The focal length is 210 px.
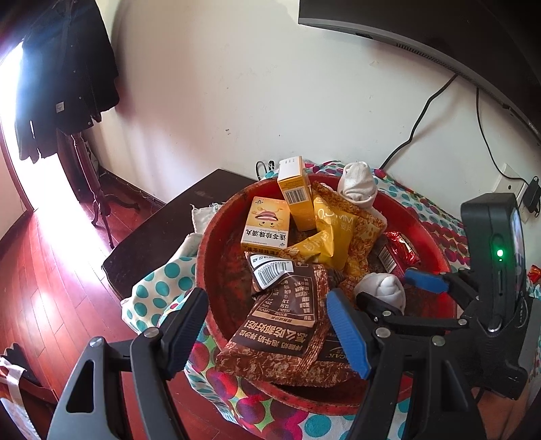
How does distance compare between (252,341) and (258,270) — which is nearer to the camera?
(252,341)

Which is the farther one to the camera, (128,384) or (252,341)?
(128,384)

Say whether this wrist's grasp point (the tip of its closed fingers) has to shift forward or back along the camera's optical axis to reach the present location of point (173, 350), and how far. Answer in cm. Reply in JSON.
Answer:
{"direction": "back", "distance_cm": 6.6}

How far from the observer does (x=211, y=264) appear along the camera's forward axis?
217 mm

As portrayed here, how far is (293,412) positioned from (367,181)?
25.6 cm

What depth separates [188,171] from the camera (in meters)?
0.81

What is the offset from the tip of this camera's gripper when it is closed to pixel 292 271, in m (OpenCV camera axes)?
(0.020, -0.006, 0.026)

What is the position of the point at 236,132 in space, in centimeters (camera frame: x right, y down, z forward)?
(-9.3, -30.7, 57.1)

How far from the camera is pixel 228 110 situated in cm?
53.3

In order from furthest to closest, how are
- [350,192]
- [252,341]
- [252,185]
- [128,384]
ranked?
[128,384] > [252,185] > [350,192] > [252,341]

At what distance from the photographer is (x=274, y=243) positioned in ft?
0.75

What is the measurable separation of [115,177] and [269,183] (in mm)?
1724

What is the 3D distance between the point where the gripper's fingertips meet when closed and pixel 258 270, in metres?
0.04

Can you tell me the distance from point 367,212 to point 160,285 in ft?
1.07

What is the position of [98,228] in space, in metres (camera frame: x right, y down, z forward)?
(-1.146, -0.033, 1.072)

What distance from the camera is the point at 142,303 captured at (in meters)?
0.29

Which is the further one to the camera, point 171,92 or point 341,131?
point 171,92

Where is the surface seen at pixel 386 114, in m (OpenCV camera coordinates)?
(0.257, -0.255, 0.336)

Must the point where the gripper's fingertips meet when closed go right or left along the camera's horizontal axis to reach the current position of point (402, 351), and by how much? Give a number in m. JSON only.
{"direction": "right", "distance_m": 0.051}

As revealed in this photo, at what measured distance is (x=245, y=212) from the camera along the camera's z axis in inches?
11.06

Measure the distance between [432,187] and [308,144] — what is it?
33.1cm

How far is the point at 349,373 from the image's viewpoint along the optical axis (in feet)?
0.45

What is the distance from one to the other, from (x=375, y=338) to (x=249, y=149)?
608 mm

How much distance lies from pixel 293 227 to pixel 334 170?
0.21m

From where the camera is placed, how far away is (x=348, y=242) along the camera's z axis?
212 millimetres

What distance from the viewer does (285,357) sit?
129mm

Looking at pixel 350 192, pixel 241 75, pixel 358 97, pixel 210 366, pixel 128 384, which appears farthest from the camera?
pixel 128 384
